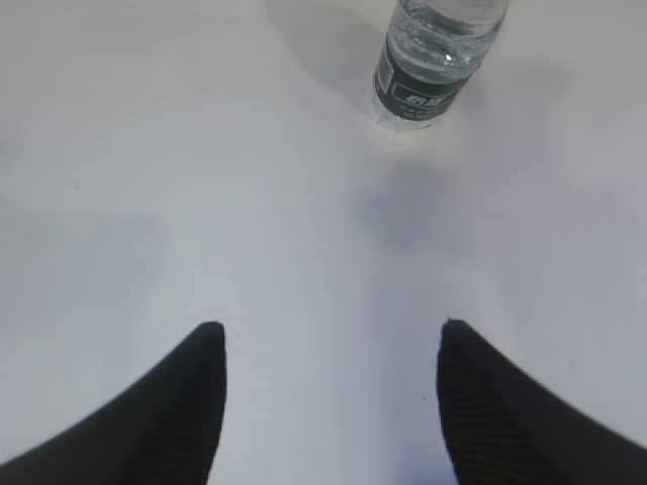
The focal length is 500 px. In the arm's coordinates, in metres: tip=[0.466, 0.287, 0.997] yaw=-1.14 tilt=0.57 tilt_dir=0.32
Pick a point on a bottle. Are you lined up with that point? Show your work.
Bottle: at (439, 39)
Spot straight below the gripper: (304, 338)
Error right in the image ≈ 0.061 m
Error up in the image ≈ 0.150 m
Image right, in the arm's axes = (cos(yaw), sin(yaw)) = (cos(-1.14), sin(-1.14)) = (0.418, -0.909)
Image up, in the arm's axes = (-sin(yaw), cos(yaw)) = (0.909, 0.418)
Move = error right × image right + error up × image up = 0.061 × (0.418, -0.909) + 0.150 × (0.909, 0.418) = (0.162, 0.007) m
New position = tip + move = (0.466, 0.287) + (0.162, 0.007) = (0.628, 0.294) m
Distance to move = √(0.162² + 0.007²) = 0.162 m
Lined up (within 0.02 m)? 0.162 ≥ 0.02, so no
